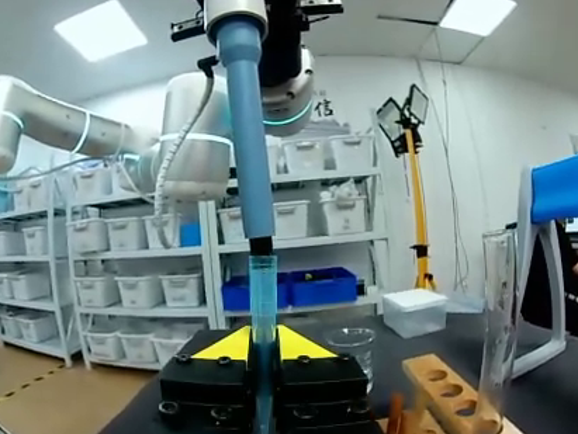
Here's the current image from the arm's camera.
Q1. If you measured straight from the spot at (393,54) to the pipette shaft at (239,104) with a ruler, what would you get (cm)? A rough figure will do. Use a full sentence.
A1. The actual distance between the spot at (393,54) and the pipette shaft at (239,104) is close to 303 cm.

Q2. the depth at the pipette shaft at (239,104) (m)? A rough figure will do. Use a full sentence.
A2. The camera sees the pipette shaft at (239,104) at a depth of 0.10 m.

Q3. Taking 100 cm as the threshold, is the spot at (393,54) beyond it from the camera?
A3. Yes

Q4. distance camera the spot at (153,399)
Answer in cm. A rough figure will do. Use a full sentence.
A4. Looking through the camera, the spot at (153,399) is about 32 cm away.

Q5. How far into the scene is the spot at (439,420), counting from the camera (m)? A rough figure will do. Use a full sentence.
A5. The camera is separated from the spot at (439,420) by 0.23 m.

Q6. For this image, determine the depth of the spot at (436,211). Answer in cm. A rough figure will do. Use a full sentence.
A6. The range from the camera to the spot at (436,211) is 239 cm.

